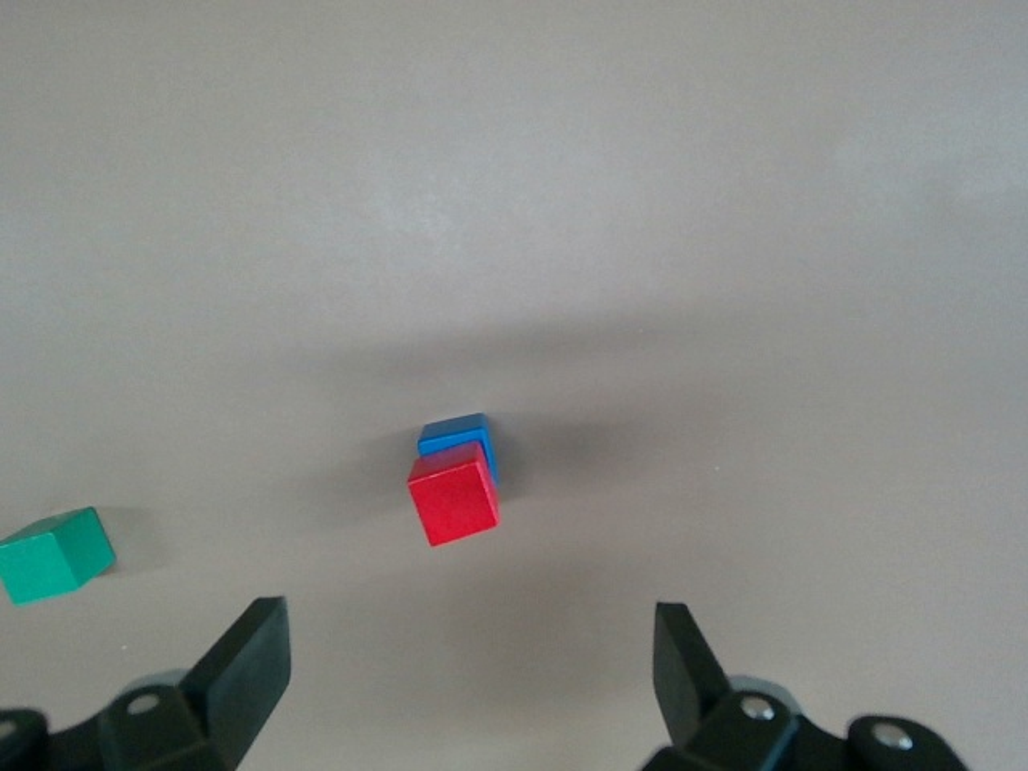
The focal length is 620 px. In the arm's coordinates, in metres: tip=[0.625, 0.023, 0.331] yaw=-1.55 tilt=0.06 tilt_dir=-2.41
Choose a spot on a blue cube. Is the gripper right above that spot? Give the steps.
Blue cube: pixel (444, 434)
Where the gripper would land: (484, 396)
Gap right in the picture ≈ -0.029 m
Gap up in the picture ≈ -0.020 m
Picture right, in the arm's axes = (cos(yaw), sin(yaw)) = (cos(-1.55), sin(-1.55)) = (0.021, -1.000)
Picture up, in the arm's axes = (-sin(yaw), cos(yaw)) = (1.000, 0.021)
Move = gap right · picture right + gap up · picture up = -0.029 · (0.021, -1.000) + (-0.020) · (1.000, 0.021) = (-0.021, 0.029) m
New position = tip + move = (0.625, 0.023) + (-0.021, 0.029) = (0.604, 0.052) m
Distance to move = √((-0.021)² + 0.029²) = 0.036 m
Lined up (within 0.02 m)? 0.036 ≥ 0.02, so no
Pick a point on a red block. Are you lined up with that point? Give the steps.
Red block: pixel (452, 485)
Where the gripper would land: (484, 396)
Gap right in the picture ≈ -0.022 m
Gap up in the picture ≈ -0.042 m
Picture right, in the arm's axes = (cos(yaw), sin(yaw)) = (cos(-1.55), sin(-1.55)) = (0.021, -1.000)
Picture up, in the arm's axes = (-sin(yaw), cos(yaw)) = (1.000, 0.021)
Move = gap right · picture right + gap up · picture up = -0.022 · (0.021, -1.000) + (-0.042) · (1.000, 0.021) = (-0.042, 0.021) m
New position = tip + move = (0.625, 0.023) + (-0.042, 0.021) = (0.583, 0.044) m
Distance to move = √((-0.042)² + 0.021²) = 0.047 m
Lined up (within 0.02 m)? 0.047 ≥ 0.02, so no
